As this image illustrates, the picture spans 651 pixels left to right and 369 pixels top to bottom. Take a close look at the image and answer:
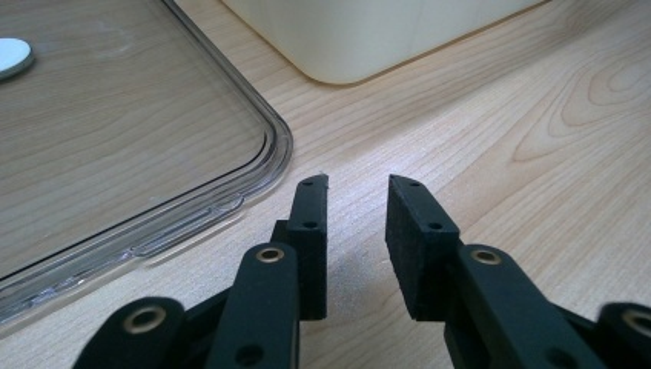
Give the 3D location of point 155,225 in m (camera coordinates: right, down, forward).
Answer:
(-0.064, 0.015, 0.125)

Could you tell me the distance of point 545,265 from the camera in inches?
4.88

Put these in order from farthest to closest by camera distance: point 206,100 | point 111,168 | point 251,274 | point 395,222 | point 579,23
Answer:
point 579,23, point 206,100, point 111,168, point 395,222, point 251,274

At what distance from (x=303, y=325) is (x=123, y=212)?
0.081 metres

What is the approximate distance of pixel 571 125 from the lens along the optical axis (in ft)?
0.567

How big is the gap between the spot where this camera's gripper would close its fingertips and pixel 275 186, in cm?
4.1

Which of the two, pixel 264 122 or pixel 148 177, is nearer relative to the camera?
pixel 148 177

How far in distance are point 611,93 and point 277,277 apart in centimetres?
22.8

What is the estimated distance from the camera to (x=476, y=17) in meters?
0.206

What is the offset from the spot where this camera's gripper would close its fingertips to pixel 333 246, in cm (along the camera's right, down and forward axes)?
(-0.7, 1.6, 1.1)

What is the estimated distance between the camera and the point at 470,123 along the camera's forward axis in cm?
17.0

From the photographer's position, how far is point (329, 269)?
119mm

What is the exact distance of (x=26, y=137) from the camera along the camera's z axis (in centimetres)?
14.9

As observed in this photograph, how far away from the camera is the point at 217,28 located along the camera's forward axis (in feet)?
0.695

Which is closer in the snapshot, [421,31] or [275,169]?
[275,169]

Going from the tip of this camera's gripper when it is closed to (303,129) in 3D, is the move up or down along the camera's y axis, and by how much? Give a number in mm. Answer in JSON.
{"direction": "up", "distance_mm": 34}

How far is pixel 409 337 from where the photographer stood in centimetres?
10.6

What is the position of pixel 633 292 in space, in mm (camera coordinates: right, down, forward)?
(110, 39, 119)

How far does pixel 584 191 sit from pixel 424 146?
72mm

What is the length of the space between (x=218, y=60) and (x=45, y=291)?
0.444 ft

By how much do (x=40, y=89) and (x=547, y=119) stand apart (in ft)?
0.860

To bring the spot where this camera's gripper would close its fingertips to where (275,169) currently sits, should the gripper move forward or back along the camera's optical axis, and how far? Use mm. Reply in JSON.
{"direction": "forward", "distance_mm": 32}

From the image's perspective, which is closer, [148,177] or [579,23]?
[148,177]

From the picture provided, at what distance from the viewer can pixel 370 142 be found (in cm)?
15.8

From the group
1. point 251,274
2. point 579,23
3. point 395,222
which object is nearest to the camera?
point 251,274

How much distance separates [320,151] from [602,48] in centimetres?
21.3

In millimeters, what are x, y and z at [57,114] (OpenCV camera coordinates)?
(-128, -34, 158)
